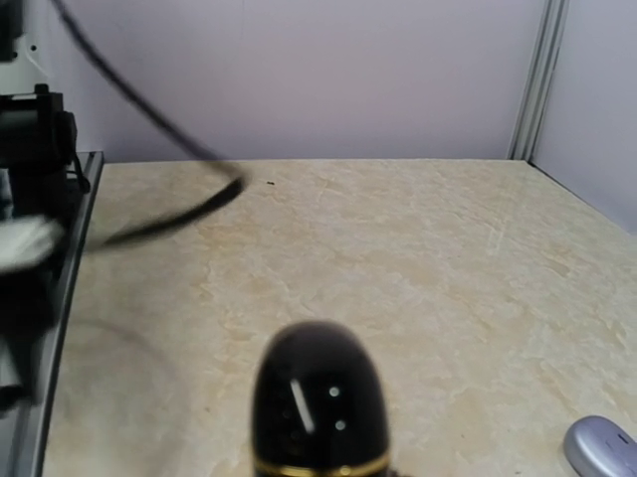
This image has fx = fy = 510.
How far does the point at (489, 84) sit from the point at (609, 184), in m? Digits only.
0.270
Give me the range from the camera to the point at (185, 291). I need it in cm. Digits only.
44.7
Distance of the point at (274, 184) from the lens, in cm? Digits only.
67.1
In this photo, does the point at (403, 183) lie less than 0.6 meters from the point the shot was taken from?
No.
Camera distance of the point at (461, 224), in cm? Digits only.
62.1
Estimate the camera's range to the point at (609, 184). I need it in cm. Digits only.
73.1
